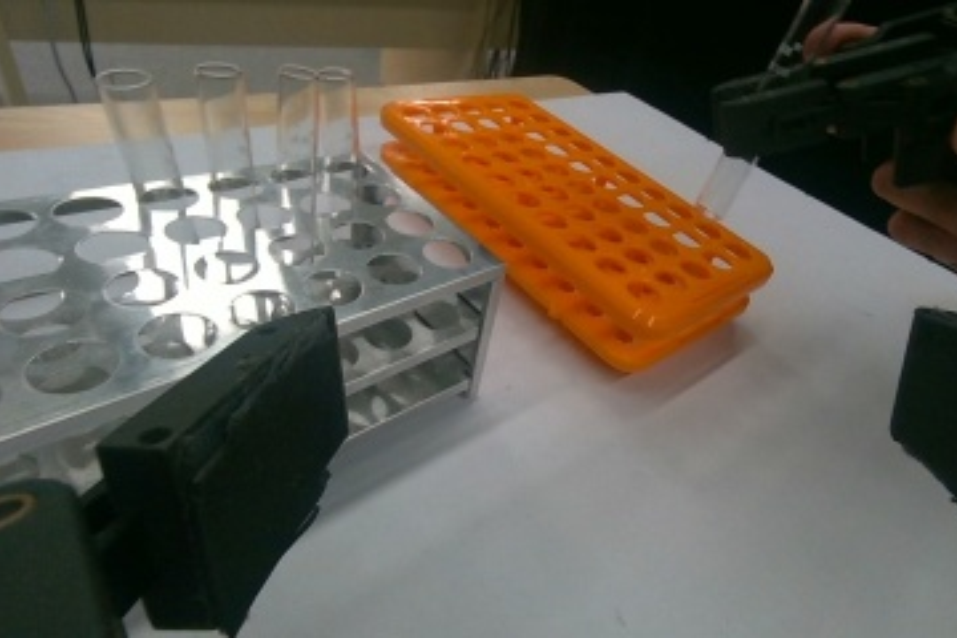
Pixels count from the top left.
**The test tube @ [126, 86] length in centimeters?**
4.3

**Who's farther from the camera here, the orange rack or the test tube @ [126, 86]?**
orange rack

